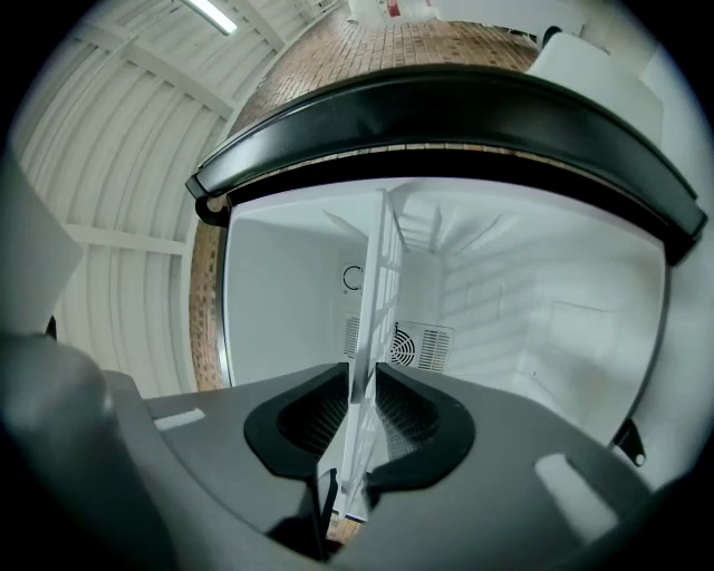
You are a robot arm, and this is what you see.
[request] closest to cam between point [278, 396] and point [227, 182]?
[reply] point [278, 396]
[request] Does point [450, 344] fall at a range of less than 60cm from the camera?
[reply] yes
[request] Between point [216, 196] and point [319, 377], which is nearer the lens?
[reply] point [319, 377]
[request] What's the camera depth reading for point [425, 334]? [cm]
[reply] 28.2cm
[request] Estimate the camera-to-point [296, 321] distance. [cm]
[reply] 23.9cm
